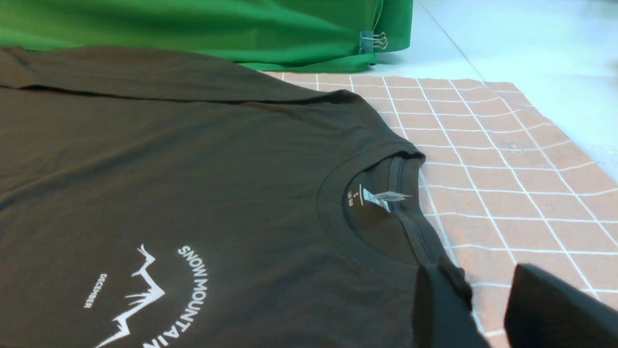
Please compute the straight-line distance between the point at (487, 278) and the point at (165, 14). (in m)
0.533
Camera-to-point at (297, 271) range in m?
0.327
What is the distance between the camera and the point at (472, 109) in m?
0.568
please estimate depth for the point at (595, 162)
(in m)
0.473
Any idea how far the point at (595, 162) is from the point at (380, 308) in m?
0.324
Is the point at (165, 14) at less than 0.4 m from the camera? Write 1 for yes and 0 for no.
0
